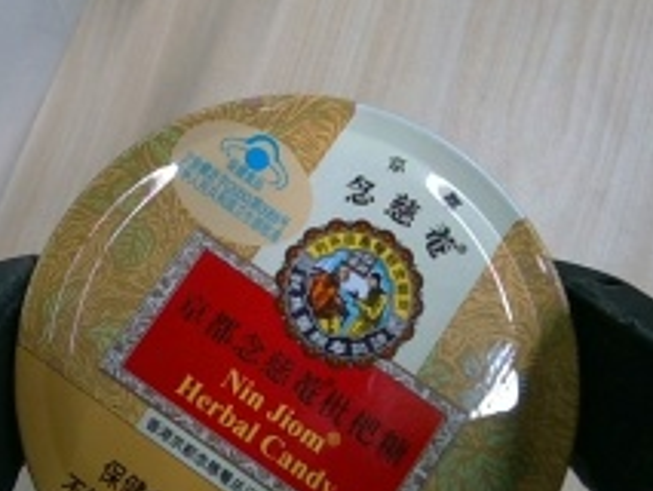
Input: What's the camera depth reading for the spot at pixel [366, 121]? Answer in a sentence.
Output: I'd estimate 8.5 cm.
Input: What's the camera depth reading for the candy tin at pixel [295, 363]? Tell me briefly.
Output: 8.0 cm, roughly.
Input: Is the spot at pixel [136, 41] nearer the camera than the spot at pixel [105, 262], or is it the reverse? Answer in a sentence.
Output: The nearer one is the spot at pixel [105, 262].
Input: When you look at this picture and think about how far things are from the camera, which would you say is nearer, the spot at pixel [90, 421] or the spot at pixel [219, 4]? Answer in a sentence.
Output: The nearer one is the spot at pixel [90, 421].
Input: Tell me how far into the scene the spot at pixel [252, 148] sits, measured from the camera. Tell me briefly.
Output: 8.2 cm from the camera.
